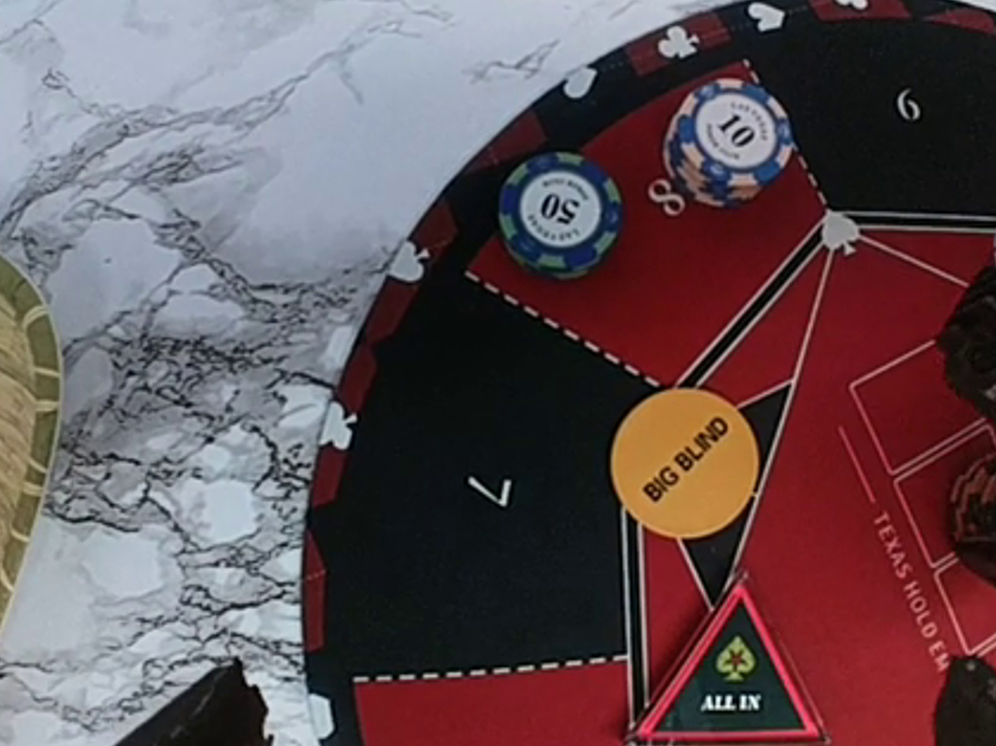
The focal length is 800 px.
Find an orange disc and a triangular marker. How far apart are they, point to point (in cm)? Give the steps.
Orange disc: at (683, 450), depth ≈ 25.5 cm
Triangular marker: at (735, 694), depth ≈ 23.6 cm
Offset across the image ≈ 8.1 cm
Depth offset = 25.5 - 23.6 = 1.9 cm
Distance = √(offset across the image² + depth offset²) = √(8.1² + 1.9²) = 8.3 cm
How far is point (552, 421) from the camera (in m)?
0.257
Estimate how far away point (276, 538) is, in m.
0.241
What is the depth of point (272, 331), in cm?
25.9
